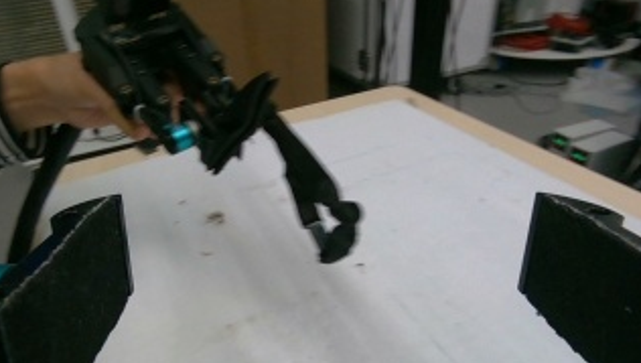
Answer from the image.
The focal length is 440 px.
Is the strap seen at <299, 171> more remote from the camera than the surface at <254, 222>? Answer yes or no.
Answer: no
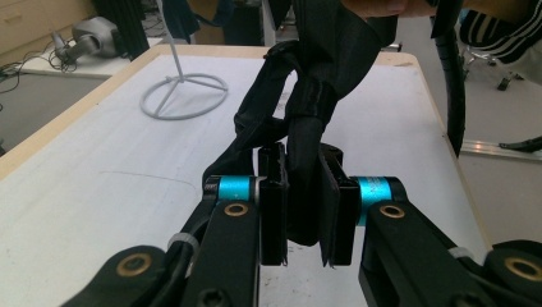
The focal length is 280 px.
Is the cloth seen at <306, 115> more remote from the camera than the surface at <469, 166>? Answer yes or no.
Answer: no
